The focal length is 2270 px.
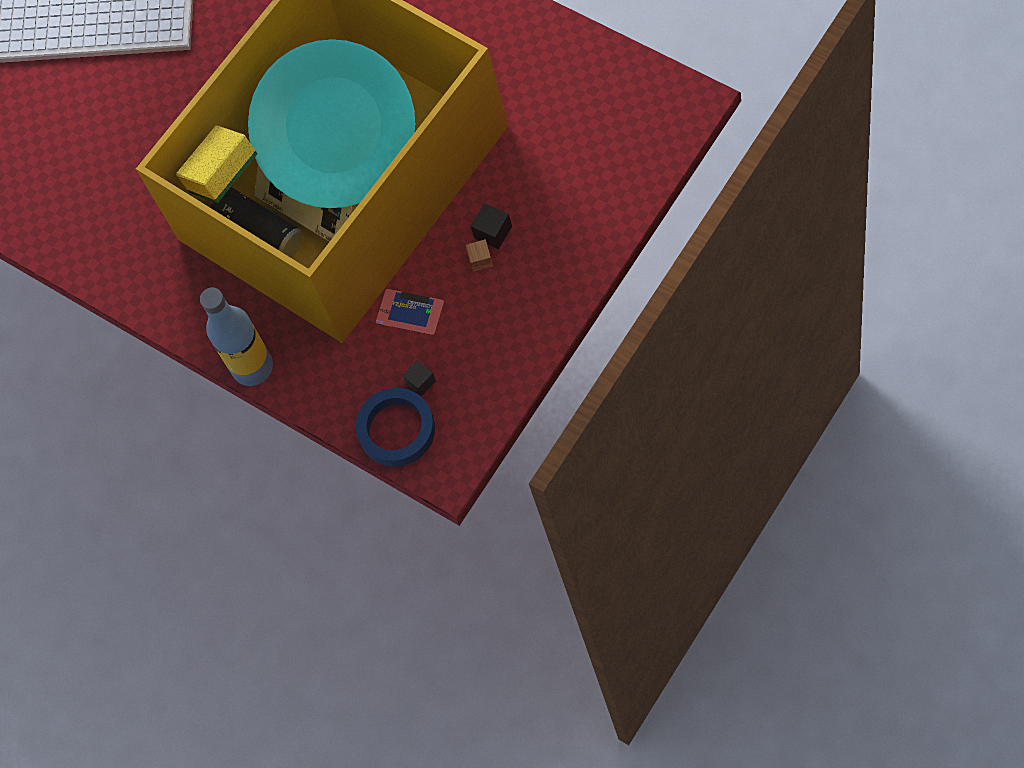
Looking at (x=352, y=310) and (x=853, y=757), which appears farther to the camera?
(x=853, y=757)

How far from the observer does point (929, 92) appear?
413.0cm

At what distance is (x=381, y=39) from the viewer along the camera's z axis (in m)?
3.255

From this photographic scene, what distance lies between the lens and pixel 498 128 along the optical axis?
3.232 m

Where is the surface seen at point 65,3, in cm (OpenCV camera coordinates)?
(-67.0, -57.1, 341.3)

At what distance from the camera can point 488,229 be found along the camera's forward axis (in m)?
3.156

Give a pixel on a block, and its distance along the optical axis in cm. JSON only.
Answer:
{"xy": [491, 225], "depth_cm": 315.8}

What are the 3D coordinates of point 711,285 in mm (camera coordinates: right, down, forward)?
(245, -121, 2795)

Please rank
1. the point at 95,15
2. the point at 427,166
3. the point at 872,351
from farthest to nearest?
the point at 872,351, the point at 95,15, the point at 427,166

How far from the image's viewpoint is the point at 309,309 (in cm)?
311.4

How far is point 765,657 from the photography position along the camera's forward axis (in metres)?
3.774

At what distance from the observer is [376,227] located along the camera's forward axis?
120.30 inches

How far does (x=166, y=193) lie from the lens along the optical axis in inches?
120.61

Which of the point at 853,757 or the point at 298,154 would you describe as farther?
the point at 853,757

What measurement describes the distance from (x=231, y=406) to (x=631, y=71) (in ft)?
3.790

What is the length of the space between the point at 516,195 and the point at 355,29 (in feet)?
1.135

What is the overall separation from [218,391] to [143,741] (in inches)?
25.30

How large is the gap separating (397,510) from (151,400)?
0.508 metres
